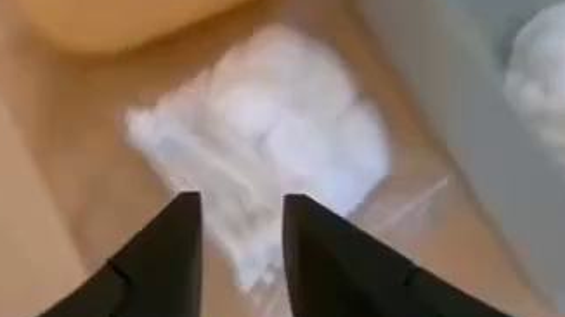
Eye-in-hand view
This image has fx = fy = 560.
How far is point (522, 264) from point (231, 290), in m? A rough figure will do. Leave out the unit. 0.11
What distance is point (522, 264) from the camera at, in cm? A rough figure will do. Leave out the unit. 24
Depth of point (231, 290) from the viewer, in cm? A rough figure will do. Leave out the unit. 21
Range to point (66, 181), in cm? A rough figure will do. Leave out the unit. 21
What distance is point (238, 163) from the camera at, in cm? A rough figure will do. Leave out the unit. 21
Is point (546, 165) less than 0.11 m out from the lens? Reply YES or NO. NO
